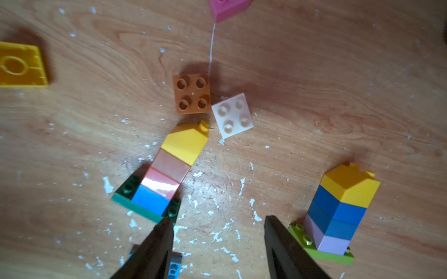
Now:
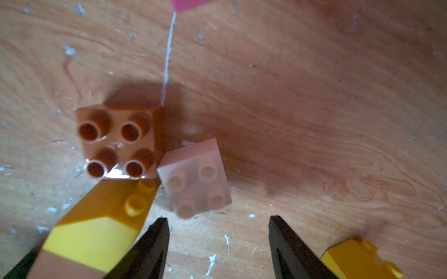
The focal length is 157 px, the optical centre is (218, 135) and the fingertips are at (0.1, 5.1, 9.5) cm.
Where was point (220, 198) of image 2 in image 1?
[247, 121]
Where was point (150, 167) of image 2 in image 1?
[208, 104]
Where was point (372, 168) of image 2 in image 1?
[347, 107]
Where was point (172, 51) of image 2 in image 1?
[214, 44]
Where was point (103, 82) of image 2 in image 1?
[177, 65]
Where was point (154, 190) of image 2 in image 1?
[210, 120]
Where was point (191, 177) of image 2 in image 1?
[230, 109]
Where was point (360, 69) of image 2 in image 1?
[325, 41]
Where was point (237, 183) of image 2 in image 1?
[255, 123]
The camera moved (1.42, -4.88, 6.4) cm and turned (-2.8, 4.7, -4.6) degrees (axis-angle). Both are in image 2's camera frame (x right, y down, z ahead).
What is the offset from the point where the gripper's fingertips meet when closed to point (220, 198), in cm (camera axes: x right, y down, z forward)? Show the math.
In image 1: (247, 121)
Lens distortion: small
Corrected for the turn = (247, 121) rotated by (2.8, -4.7, 4.6) degrees = (235, 115)
Parallax in y = 115 - 198 = -83 px
Pixels from centre = 115 - 135 = -20 px
Depth = (focal length * move down - pixels from centre * move ahead) / parallax = (157 * (-4.88) - (-20) * 6.4) / (-83) = (-766.16 - (-128)) / (-83) = -638.16 / (-83) = 7.7 cm
Right of the camera: about 0.1 cm
Down from the camera: about 2.9 cm
Offset = (right, down, depth) - fingertips = (0.1, 2.9, 7.7) - (0.1, 5.1, 9.5) = (0.0, -2.2, -1.8) cm
Would the fingertips close on that exact spot? no
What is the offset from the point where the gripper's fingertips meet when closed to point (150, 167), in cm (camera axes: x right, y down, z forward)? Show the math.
In image 1: (208, 104)
Lens distortion: small, but non-square pixels can throw off triangulation
Depth by eye: about 7.7 cm
Right of the camera = (x - centre x) * depth / focal length = (150 - 218) * 7.7 / 157 = -3.3 cm
Down from the camera = (y - centre y) * depth / focal length = (167 - 135) * 7.7 / 157 = 1.6 cm
Offset = (right, down, depth) - fingertips = (-3.3, 1.6, 7.7) - (0.1, 5.1, 9.5) = (-3.4, -3.5, -1.8) cm
Would the fingertips close on that exact spot? no
